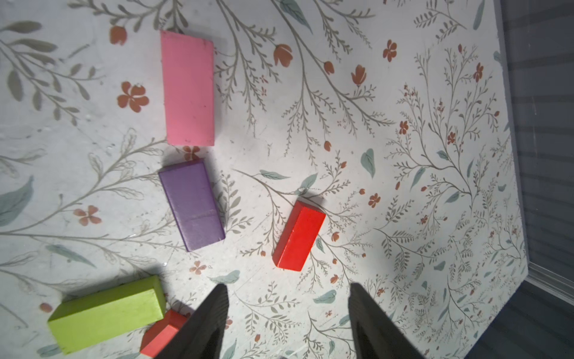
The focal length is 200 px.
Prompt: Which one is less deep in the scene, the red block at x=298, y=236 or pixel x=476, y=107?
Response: the red block at x=298, y=236

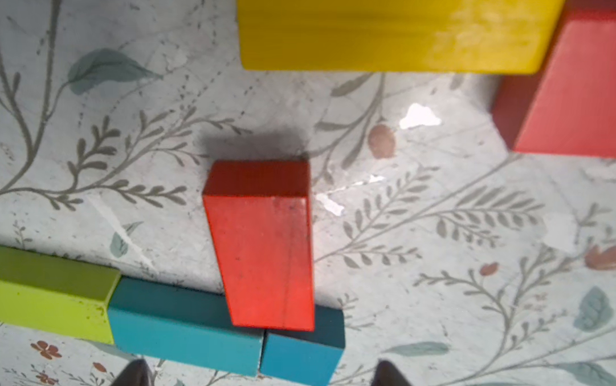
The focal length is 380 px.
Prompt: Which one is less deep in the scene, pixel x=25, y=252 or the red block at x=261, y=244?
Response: the red block at x=261, y=244

